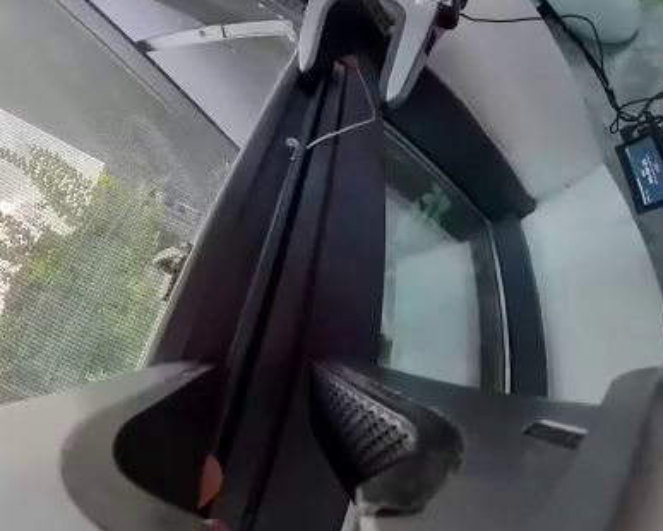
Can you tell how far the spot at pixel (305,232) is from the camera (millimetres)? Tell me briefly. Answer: The spot at pixel (305,232) sits 134 mm from the camera.
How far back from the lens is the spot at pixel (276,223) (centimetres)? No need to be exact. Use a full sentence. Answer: Along the camera's viewing axis, the spot at pixel (276,223) is 13 cm out.
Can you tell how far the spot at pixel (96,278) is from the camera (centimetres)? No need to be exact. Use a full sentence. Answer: In this image, the depth of the spot at pixel (96,278) is roughly 31 cm.
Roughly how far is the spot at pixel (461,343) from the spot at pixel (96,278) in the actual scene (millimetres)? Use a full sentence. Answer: The distance separating the spot at pixel (461,343) and the spot at pixel (96,278) is roughly 822 mm.
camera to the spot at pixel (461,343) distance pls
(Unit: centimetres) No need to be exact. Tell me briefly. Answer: The spot at pixel (461,343) sits 68 cm from the camera.
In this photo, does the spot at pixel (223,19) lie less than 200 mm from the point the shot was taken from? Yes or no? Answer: No.
